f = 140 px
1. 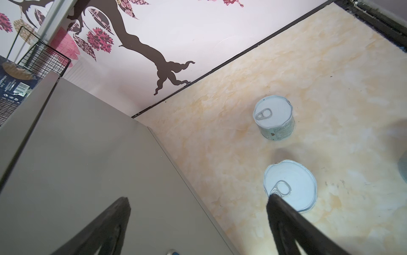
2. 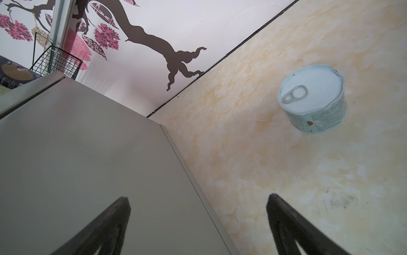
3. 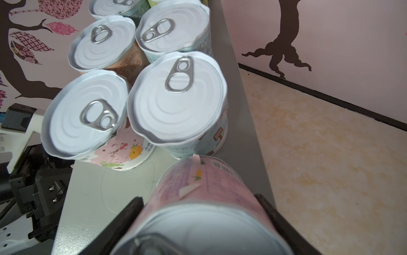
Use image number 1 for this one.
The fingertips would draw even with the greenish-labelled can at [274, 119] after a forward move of 19 cm.
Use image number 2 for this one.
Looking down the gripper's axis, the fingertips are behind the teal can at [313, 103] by 11 cm.
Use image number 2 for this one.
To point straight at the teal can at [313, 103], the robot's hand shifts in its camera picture up.
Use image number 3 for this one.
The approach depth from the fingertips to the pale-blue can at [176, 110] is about 3 cm.
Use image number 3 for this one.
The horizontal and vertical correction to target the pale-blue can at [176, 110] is 1 cm left and 5 cm up.
